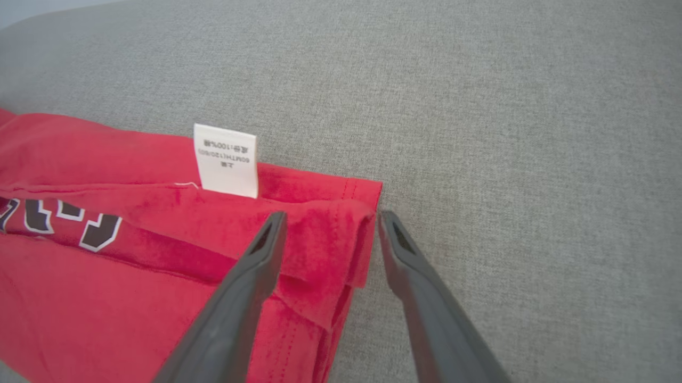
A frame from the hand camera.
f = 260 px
For this photo, is the surface at x=225, y=139 or the surface at x=92, y=280 closer to the camera?
[a] the surface at x=225, y=139
[b] the surface at x=92, y=280
a
Would you say the surface at x=452, y=183 lies more than 8.5 inches from where the camera is?
[a] No
[b] Yes
a
Depth estimate for the surface at x=528, y=35, please.
[a] 4.1 inches
[b] 6.5 inches
b
Tell me the distance between the camera and the surface at x=399, y=52.
[a] 15.8 inches
[b] 6.8 inches
[c] 4.5 inches
[d] 10.4 inches
b
